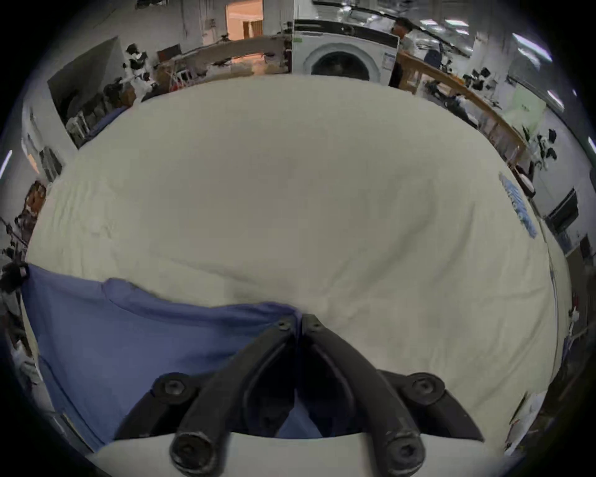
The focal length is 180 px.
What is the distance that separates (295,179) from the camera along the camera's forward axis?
169mm

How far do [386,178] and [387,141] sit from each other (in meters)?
0.087

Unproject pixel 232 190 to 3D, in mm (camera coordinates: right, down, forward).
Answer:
(-64, -48, 163)

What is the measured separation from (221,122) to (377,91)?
440 millimetres

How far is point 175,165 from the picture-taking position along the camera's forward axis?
183 mm

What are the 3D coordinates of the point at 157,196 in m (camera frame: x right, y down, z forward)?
(-0.164, -0.049, 0.160)

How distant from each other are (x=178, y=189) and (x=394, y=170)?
0.821ft

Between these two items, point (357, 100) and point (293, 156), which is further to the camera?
point (357, 100)

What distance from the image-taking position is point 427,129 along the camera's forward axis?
0.839 ft

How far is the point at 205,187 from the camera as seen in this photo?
164 millimetres

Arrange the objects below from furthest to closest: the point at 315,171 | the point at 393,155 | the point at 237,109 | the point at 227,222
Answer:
the point at 237,109 → the point at 393,155 → the point at 315,171 → the point at 227,222

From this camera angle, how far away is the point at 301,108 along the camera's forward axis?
0.822ft

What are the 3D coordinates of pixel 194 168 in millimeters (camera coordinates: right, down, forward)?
(-125, -85, 178)

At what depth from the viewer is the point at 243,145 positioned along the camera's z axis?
196 millimetres

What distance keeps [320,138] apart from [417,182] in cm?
13.5

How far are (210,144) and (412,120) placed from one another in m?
0.388

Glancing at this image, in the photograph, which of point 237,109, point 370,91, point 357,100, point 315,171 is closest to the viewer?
point 315,171

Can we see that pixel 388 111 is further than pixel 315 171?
Yes

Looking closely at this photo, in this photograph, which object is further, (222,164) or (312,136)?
(312,136)

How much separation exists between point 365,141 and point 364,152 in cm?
2.9

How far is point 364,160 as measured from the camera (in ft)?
0.608

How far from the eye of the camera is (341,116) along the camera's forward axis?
0.240 meters

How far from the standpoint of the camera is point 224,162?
0.592 ft
